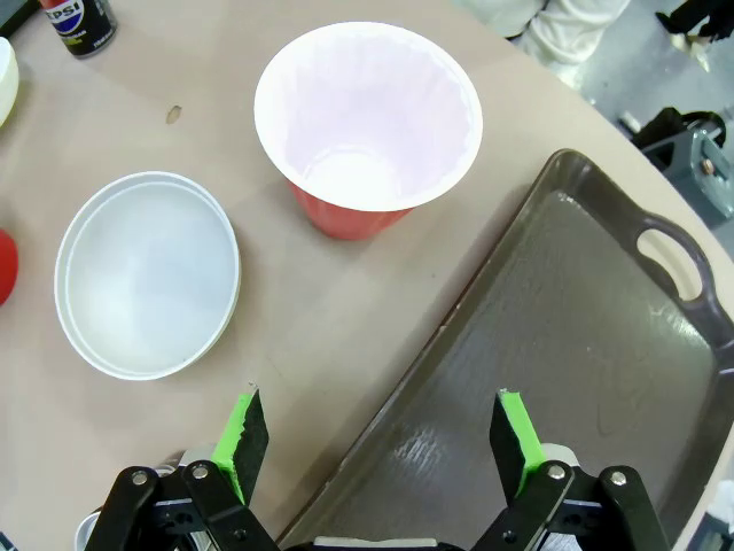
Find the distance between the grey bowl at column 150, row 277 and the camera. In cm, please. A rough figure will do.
Somewhere near 24 cm.
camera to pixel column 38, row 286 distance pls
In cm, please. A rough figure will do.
Close to 23 cm.
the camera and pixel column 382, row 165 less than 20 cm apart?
no
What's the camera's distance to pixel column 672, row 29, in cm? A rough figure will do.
It's about 124 cm away.
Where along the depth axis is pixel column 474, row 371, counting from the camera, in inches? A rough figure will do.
I'd estimate 10 in.
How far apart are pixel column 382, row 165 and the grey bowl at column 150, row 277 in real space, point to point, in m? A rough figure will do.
It comes to 0.17 m.
